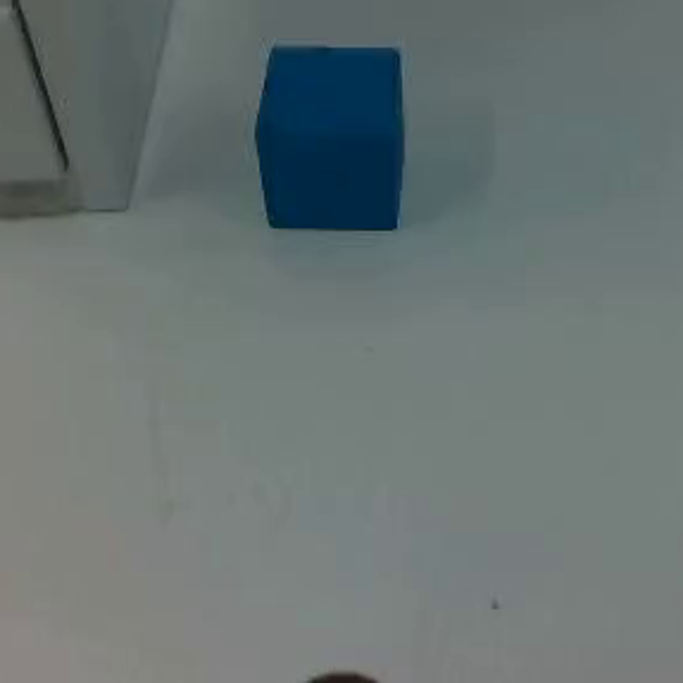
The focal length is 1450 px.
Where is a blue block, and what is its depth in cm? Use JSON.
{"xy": [331, 105], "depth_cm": 52.6}
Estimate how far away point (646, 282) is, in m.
0.540
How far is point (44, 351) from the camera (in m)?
0.523
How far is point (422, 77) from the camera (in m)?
0.619
